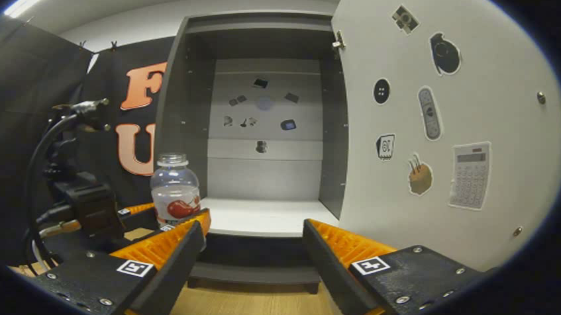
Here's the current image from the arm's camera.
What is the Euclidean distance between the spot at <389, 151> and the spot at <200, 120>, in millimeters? I get 520 mm.
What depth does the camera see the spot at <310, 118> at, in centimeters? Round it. Looks like 71 cm.
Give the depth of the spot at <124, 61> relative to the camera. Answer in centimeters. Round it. Around 81 cm.
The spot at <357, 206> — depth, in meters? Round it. 0.35 m.
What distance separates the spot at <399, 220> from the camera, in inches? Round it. Somewhere near 8 in.
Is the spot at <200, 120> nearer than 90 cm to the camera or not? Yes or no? yes
